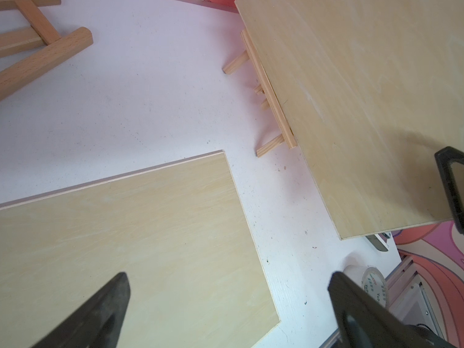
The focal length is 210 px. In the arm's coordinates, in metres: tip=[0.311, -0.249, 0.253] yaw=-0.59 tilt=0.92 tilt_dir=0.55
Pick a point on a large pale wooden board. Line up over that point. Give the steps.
Large pale wooden board: at (24, 259)
Going straight down, the gripper lands at: (148, 257)
Error right in the picture ≈ -0.135 m
Error up in the picture ≈ 0.001 m
Picture right, in the arm's axes = (cos(yaw), sin(yaw)) = (cos(-0.59), sin(-0.59)) = (0.831, -0.556)
Picture up, in the arm's axes = (-sin(yaw), cos(yaw)) = (0.556, 0.831)
Move = error right × picture right + error up × picture up = -0.135 × (0.831, -0.556) + 0.001 × (0.556, 0.831) = (-0.112, 0.076) m
Target = tip + move = (0.311, -0.249) + (-0.112, 0.076) = (0.199, -0.173) m
Length of the move = √((-0.112)² + 0.076²) = 0.135 m
Lined up to begin with (within 0.02 m)? 0.135 ≥ 0.02, so no
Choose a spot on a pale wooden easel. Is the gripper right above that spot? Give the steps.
Pale wooden easel: at (292, 142)
Going straight down, the gripper lands at: (148, 257)
Error right in the picture ≈ 0.213 m
Error up in the picture ≈ 0.180 m
Picture right, in the arm's axes = (cos(yaw), sin(yaw)) = (cos(-0.59), sin(-0.59)) = (0.831, -0.556)
Picture up, in the arm's axes = (-sin(yaw), cos(yaw)) = (0.556, 0.831)
Move = error right × picture right + error up × picture up = 0.213 × (0.831, -0.556) + 0.180 × (0.556, 0.831) = (0.277, 0.031) m
Target = tip + move = (0.311, -0.249) + (0.277, 0.031) = (0.588, -0.218) m
Length of the move = √(0.277² + 0.031²) = 0.279 m
Lined up (within 0.02 m)? 0.279 ≥ 0.02, so no
